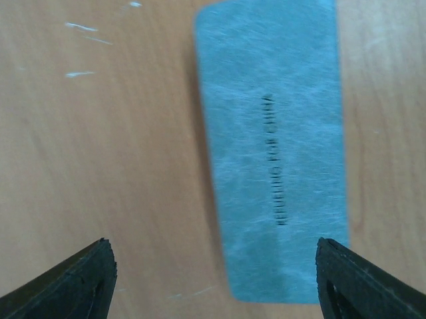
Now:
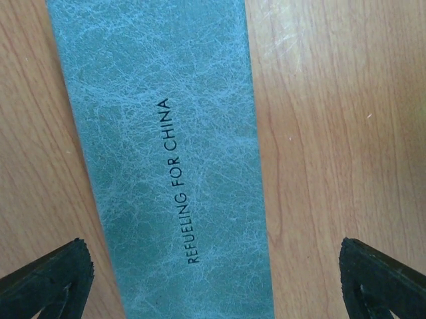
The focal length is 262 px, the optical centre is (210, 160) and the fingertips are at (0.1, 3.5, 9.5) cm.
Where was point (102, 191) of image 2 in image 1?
[218, 161]
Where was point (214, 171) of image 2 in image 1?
[303, 150]
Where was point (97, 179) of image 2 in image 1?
[215, 152]
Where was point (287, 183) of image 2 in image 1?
[371, 173]
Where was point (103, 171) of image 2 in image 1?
[219, 146]
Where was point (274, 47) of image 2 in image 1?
[363, 51]
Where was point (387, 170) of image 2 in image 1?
out of view
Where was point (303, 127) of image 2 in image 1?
[390, 122]
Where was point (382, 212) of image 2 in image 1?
out of view
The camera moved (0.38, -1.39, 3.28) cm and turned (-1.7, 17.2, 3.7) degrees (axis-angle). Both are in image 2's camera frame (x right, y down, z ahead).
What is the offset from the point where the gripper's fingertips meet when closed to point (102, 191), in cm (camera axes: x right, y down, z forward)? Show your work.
Same point in image 1: (218, 161)
Lens distortion: small
Corrected for the turn = (218, 161) rotated by (1.7, -17.2, -3.7) degrees = (137, 155)
Shift in y = 155 - 191 = -36 px
Pixels from centre = 155 - 160 = -5 px
Depth = (focal length · move down - pixels from centre · move ahead) / shift = (262 · (-1.39) - (-5) · 3.28) / (-36) = (-364.18 - (-16.4)) / (-36) = -347.78 / (-36) = 9.7 cm
Right of the camera = (x - centre x) · depth / focal length = (102 - 210) · 9.7 / 262 = -4.0 cm
Down from the camera = (y - centre y) · depth / focal length = (191 - 160) · 9.7 / 262 = 1.1 cm
Offset = (right, down, depth) - fingertips = (-4.0, 1.1, 9.7) - (0.1, 3.5, 9.5) = (-4.1, -2.4, 0.2) cm
Would the fingertips close on that exact spot? no
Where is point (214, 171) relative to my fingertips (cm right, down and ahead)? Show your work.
Same point in image 1: (303, 150)
Lens distortion: small
Corrected for the turn = (303, 150) rotated by (1.7, -17.2, -3.7) degrees = (220, 140)
Shift in y = 140 - 171 = -31 px
Pixels from centre = 140 - 160 = -20 px
Depth = (focal length · move down - pixels from centre · move ahead) / shift = (262 · (-1.39) - (-20) · 3.28) / (-31) = (-364.18 - (-65.6)) / (-31) = -298.58 / (-31) = 9.6 cm
Right of the camera = (x - centre x) · depth / focal length = (214 - 210) · 9.6 / 262 = 0.1 cm
Down from the camera = (y - centre y) · depth / focal length = (171 - 160) · 9.6 / 262 = 0.4 cm
Offset = (right, down, depth) - fingertips = (0.1, 0.4, 9.6) - (0.1, 3.5, 9.5) = (0.0, -3.1, 0.1) cm
Would the fingertips close on that exact spot? no
